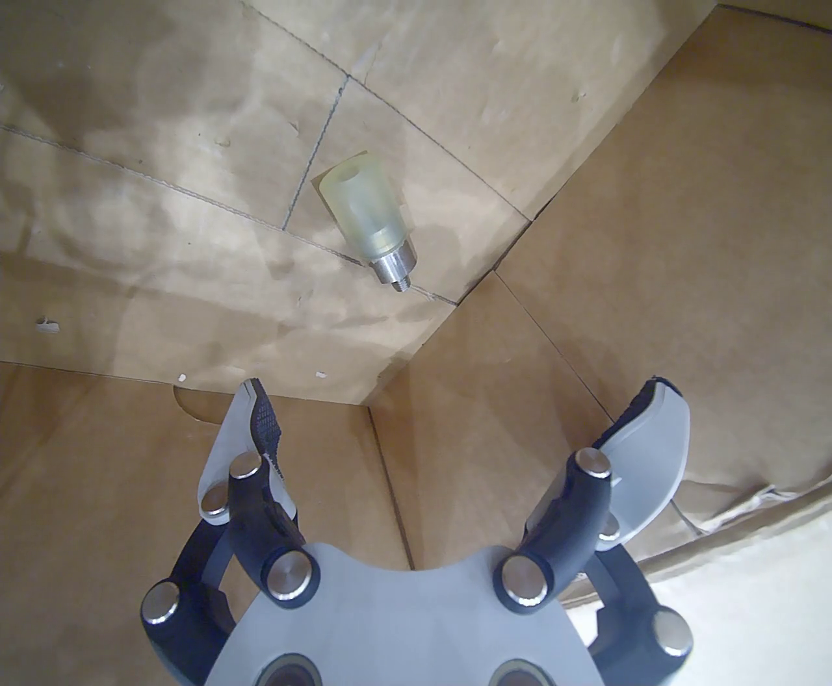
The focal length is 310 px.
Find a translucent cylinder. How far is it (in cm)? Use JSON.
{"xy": [372, 215], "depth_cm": 11.7}
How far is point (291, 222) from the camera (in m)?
0.132
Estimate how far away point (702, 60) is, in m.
0.107
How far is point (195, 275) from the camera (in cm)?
13.7
